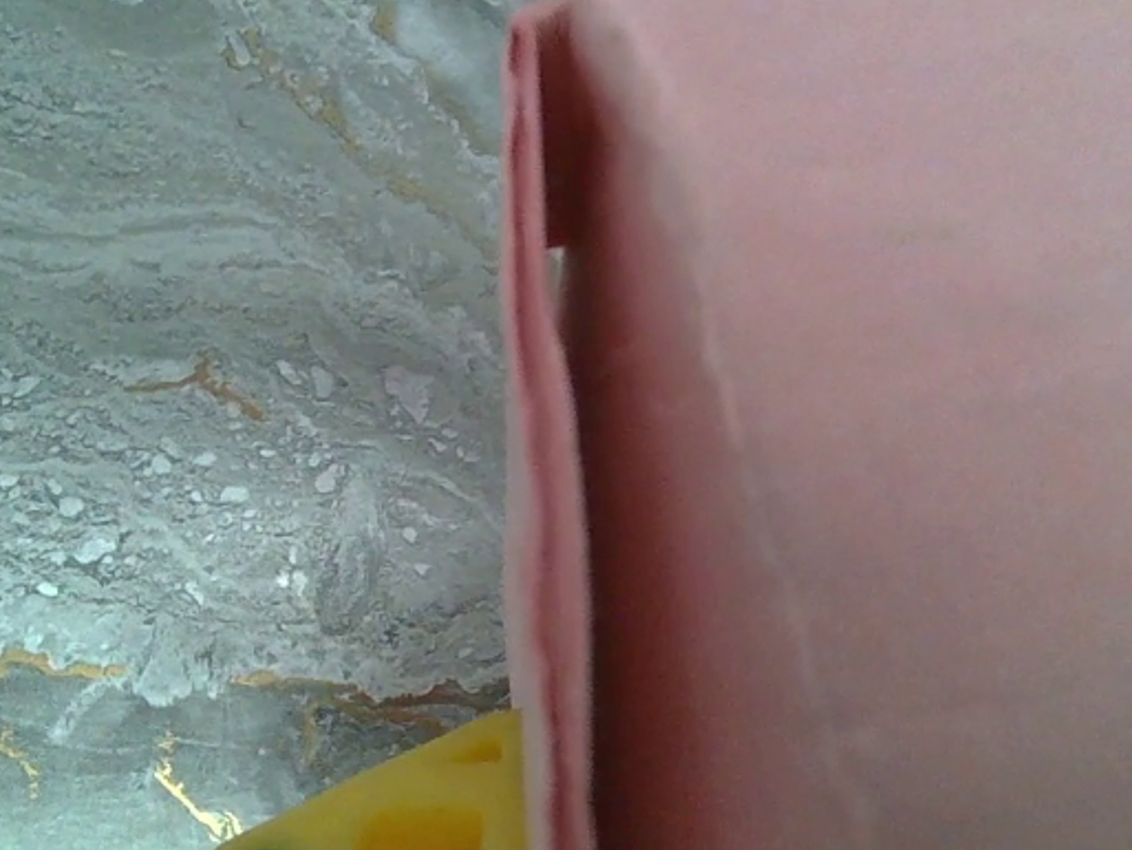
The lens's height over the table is fifteen centimetres.
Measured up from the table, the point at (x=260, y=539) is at zero centimetres.
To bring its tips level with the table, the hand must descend seven centimetres.
